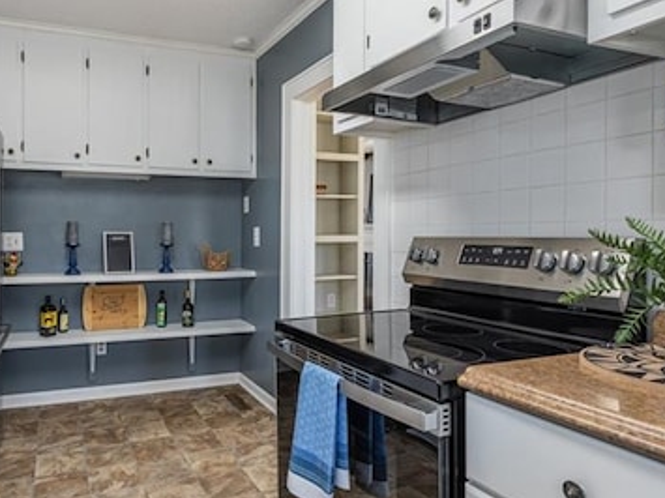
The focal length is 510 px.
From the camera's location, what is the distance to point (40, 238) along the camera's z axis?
10.0 ft

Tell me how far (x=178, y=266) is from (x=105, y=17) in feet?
5.59

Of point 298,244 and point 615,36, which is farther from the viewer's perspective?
point 298,244

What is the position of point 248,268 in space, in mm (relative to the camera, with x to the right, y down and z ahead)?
(-636, 144, 3649)

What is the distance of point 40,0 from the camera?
8.27 ft

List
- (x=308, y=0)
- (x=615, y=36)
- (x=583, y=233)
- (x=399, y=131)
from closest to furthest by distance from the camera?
(x=615, y=36), (x=583, y=233), (x=399, y=131), (x=308, y=0)

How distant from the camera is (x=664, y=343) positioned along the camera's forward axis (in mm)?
1413

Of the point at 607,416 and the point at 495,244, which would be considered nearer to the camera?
the point at 607,416

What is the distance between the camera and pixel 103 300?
10.5 feet

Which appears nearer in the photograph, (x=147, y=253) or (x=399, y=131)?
(x=399, y=131)

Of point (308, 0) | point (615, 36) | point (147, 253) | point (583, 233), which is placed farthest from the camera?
point (147, 253)

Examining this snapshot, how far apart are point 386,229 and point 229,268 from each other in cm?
171

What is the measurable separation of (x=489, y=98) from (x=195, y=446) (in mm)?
2167

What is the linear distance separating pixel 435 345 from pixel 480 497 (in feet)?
1.28

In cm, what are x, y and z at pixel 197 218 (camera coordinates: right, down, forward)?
(-101, -23, 361)

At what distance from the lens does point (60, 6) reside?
2.61m

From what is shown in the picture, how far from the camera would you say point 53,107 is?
2859 millimetres

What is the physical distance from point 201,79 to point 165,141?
0.51 meters

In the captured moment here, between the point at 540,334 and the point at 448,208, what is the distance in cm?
63

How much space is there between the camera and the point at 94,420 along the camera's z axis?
9.42 feet

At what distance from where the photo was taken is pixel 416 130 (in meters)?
2.16

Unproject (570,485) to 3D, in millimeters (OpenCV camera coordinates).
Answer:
(372, 387, 931)

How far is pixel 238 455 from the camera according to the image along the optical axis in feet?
8.45
